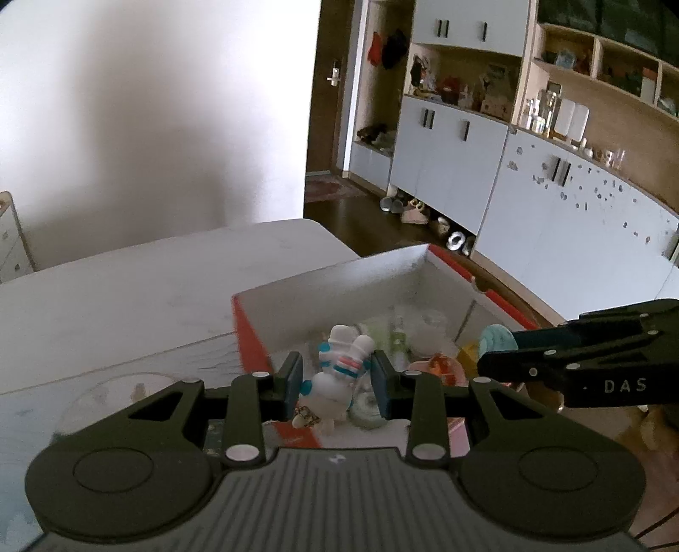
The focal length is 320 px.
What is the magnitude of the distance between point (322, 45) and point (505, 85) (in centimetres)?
168.4

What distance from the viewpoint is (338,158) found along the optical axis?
10.201ft

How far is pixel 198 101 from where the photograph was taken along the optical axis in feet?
3.070

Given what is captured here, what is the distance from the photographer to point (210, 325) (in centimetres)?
41.3

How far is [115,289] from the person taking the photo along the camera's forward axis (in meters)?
0.442

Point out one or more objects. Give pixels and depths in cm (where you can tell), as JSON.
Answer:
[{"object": "small white figurine", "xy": [340, 374]}, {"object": "red box", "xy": [251, 336], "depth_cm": 28.5}, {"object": "white table", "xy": [149, 280], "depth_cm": 47.0}, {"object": "teal block", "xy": [495, 338]}]

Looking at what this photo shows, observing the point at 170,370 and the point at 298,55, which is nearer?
the point at 170,370

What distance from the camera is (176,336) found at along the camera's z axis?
1.272 feet

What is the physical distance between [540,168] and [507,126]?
0.343 m

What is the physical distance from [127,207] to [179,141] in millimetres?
343

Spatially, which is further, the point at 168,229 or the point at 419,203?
the point at 419,203

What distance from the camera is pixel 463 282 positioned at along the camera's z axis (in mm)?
391

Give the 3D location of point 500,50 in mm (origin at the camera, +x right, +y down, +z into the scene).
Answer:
(1026, -1434, 1384)

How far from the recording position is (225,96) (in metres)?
0.976

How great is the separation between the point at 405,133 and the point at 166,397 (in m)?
2.650

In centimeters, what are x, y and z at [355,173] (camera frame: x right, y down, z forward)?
(19.6, -108.8, 311.8)

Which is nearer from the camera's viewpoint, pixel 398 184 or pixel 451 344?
pixel 451 344

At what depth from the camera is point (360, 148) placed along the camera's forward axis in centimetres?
291.0
